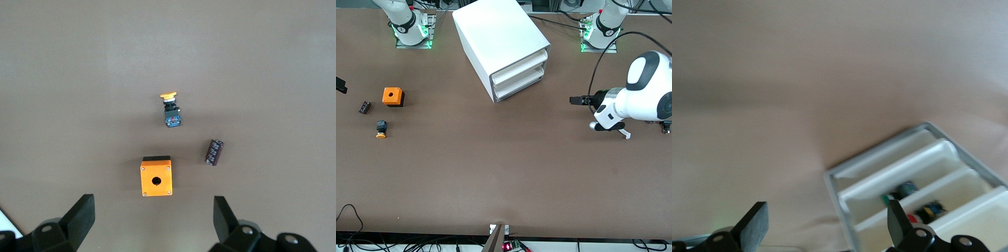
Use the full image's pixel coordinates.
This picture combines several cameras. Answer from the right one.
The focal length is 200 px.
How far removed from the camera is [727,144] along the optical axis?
0.365m

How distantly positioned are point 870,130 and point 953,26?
0.816 ft

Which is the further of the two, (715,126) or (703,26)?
(715,126)

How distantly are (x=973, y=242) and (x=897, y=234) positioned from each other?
40 mm

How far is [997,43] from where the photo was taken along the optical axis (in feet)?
1.374

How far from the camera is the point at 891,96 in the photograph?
0.415m

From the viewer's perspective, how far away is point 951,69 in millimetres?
420

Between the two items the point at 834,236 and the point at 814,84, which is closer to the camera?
the point at 814,84

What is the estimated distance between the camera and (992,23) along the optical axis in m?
0.385

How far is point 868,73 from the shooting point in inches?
14.48

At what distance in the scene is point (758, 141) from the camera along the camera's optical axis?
381 millimetres

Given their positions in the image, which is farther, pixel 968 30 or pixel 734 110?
pixel 968 30

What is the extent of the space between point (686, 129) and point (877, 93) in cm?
33.7

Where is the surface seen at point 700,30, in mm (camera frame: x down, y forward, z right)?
(-125, 257, -180)

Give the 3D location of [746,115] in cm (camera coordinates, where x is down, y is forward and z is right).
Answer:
(-2.1, 34.4, -16.2)

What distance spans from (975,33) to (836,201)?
0.425 metres

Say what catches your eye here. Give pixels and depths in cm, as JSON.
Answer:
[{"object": "drawer fronts", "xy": [908, 178], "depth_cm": 45.6}]

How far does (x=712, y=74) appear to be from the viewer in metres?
0.291
